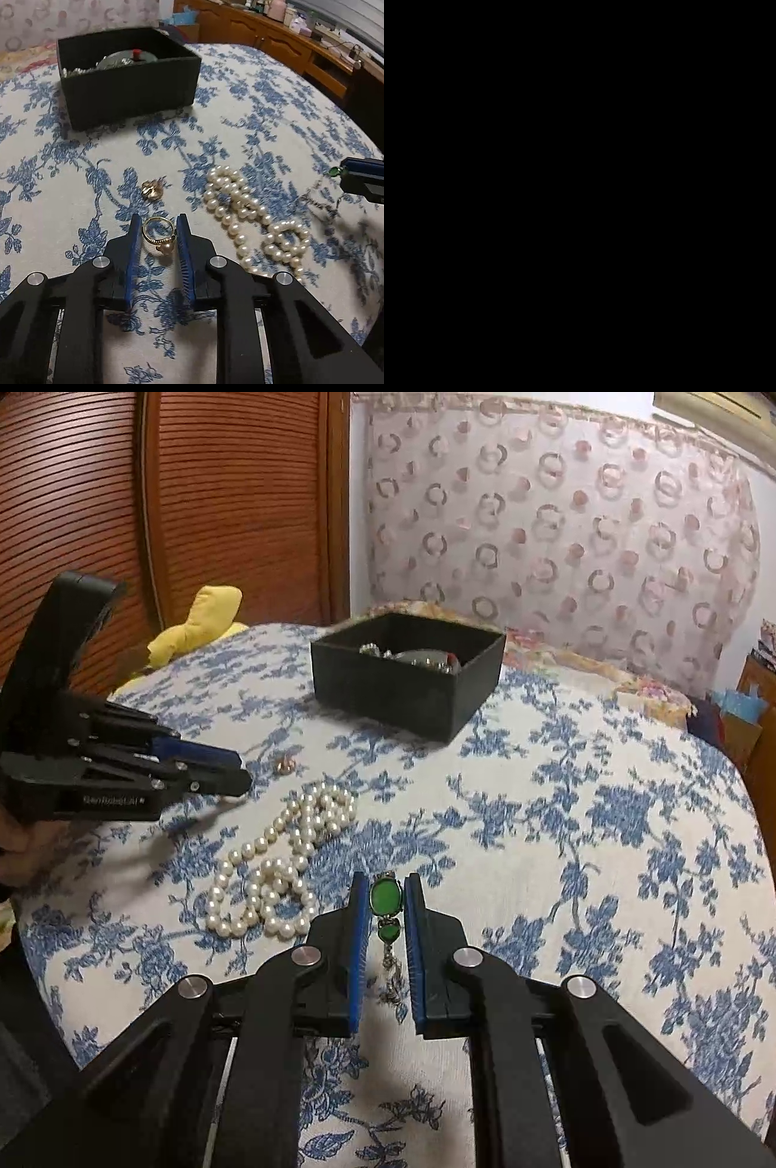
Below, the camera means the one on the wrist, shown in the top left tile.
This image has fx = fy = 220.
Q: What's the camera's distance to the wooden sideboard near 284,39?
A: In camera coordinates, the wooden sideboard near 284,39 has a depth of 103.3 cm.
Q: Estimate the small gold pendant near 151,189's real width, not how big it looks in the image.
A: Side to side, the width of the small gold pendant near 151,189 is about 1.6 cm.
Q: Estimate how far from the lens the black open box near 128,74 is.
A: Looking through the camera, the black open box near 128,74 is about 16.6 cm away.
